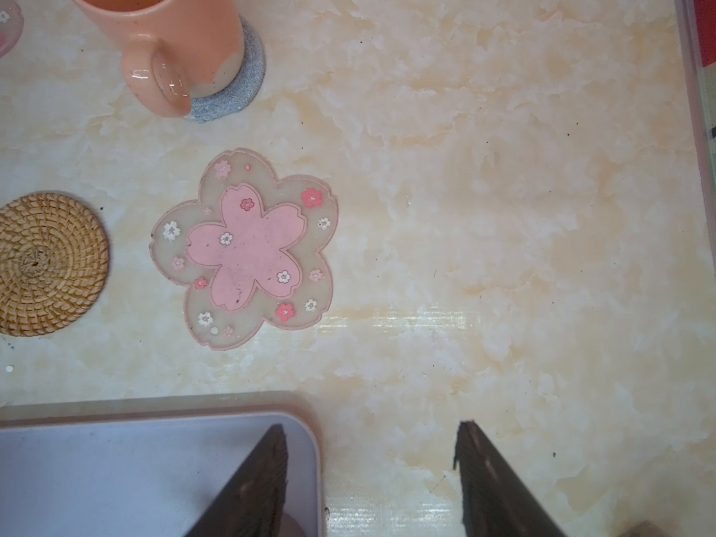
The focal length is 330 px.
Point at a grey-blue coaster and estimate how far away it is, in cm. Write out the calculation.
Position in the image: (208, 108)
Opposite edges: (210, 120), (258, 37)
Size in the image = √((258 − 210)² + (120 − 37)²) = 96 px
Real size ≈ 8.3 cm
Distance = focal length × real size ÷ size in the image = 330 × 8.3 ÷ 96 = 28.5 cm
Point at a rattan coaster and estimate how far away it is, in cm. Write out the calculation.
Position in the image: (38, 253)
Opposite edges: (36, 194), (36, 335)
Size in the image = 335 − 194 = 141 px
Real size ≈ 10.7 cm
Distance = focal length × real size ÷ size in the image = 330 × 10.7 ÷ 141 = 25.0 cm
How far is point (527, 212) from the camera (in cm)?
28.8
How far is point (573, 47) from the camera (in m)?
0.31
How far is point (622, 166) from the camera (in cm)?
29.7
